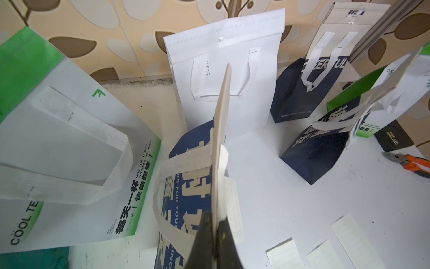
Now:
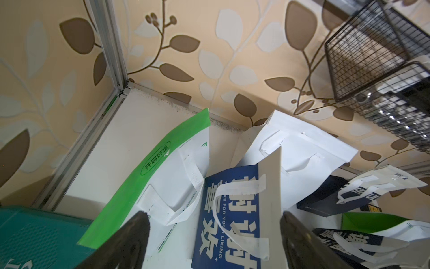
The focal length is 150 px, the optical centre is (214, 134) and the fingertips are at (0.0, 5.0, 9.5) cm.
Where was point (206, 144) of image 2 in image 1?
[102, 93]
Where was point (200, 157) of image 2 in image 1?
[108, 114]
